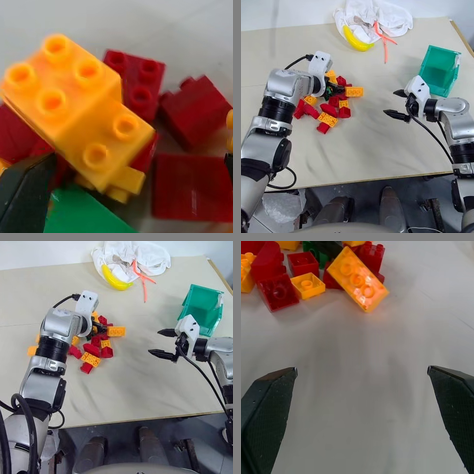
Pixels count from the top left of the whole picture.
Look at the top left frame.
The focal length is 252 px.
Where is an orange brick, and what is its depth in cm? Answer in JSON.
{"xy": [78, 108], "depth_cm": 8.7}
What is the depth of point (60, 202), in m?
0.10
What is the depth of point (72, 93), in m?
0.09
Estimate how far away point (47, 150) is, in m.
0.10
